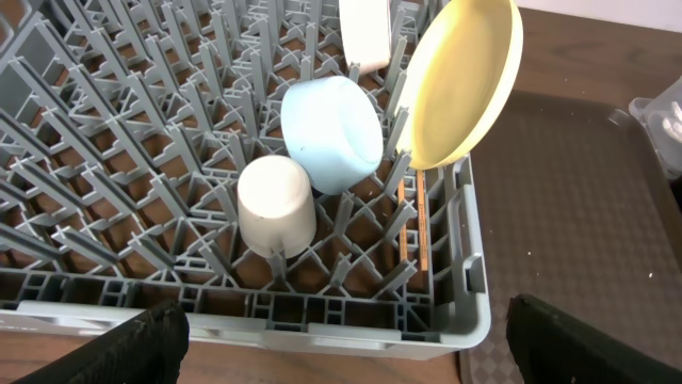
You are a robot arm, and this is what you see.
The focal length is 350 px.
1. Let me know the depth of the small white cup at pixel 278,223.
10.8 inches
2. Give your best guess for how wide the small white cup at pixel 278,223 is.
2.4 inches
